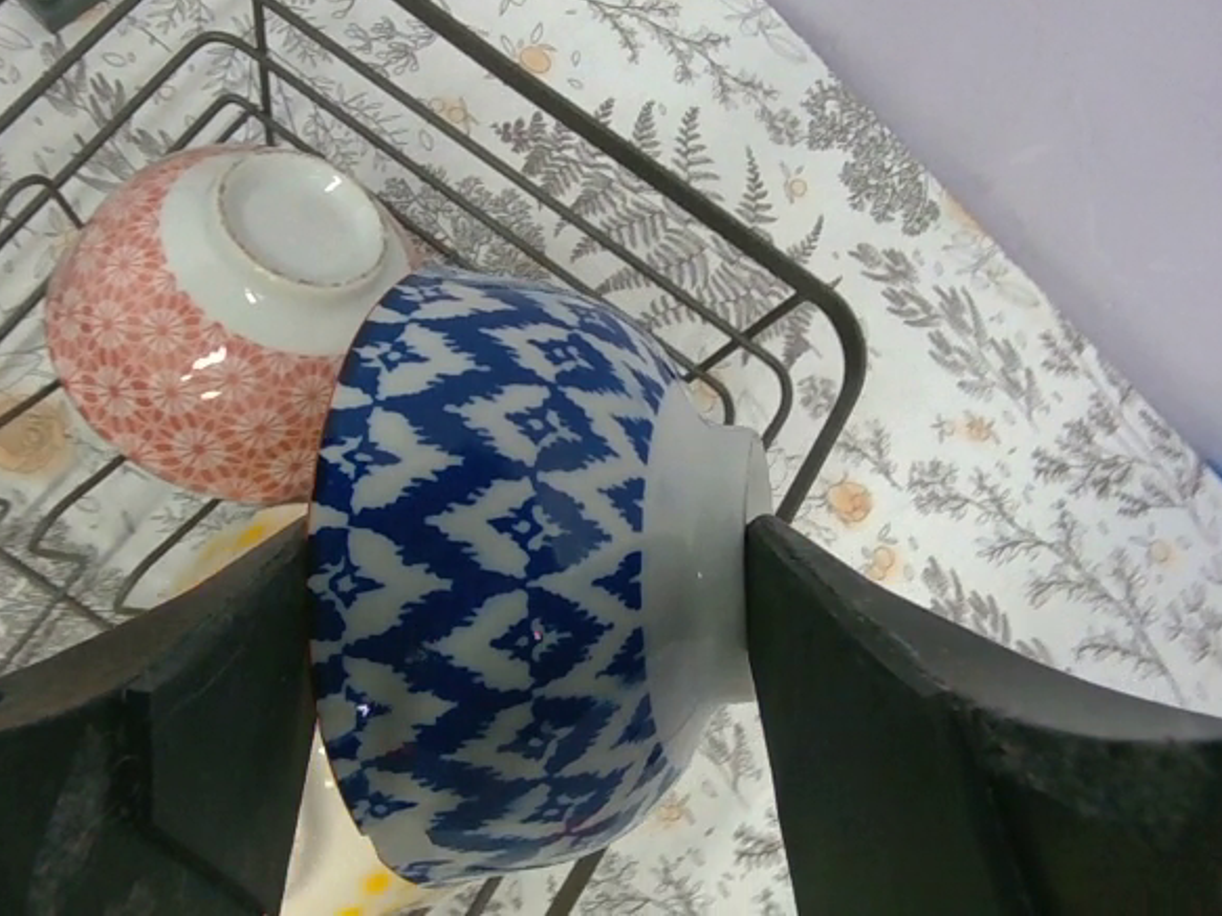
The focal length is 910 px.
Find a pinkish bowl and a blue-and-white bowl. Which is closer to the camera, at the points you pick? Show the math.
Pinkish bowl: pixel (212, 319), depth ≈ 23.0 cm
Blue-and-white bowl: pixel (506, 562), depth ≈ 11.4 cm
Compare the depths: 11.4 < 23.0
Closer: blue-and-white bowl
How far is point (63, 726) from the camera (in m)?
0.065
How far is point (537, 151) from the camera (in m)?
0.373
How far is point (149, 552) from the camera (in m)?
0.312
